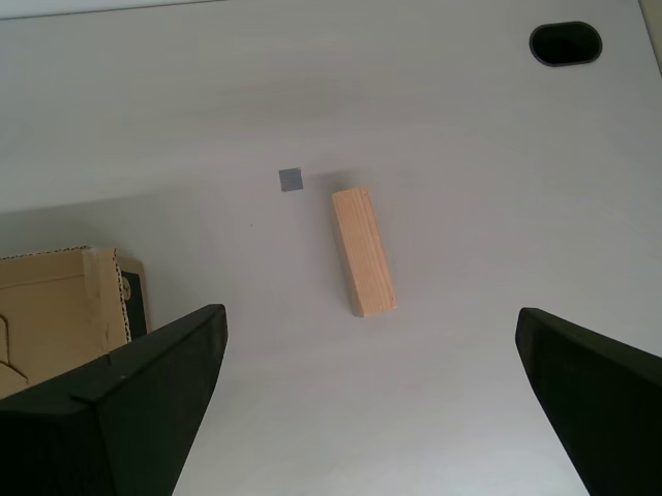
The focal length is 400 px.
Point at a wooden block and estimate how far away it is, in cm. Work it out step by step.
Pixel: (370, 283)
Opposite edges: (352, 189), (377, 313)
Apparent size = √((377 - 352)² + (313 - 189)²) = 126 px
Real size ≈ 12.2 cm
Distance = focal length × real size / apparent size = 400 × 12.2 / 126 = 38.7 cm
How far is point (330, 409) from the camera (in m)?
0.422
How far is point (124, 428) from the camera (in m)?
0.064
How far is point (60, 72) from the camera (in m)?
0.444
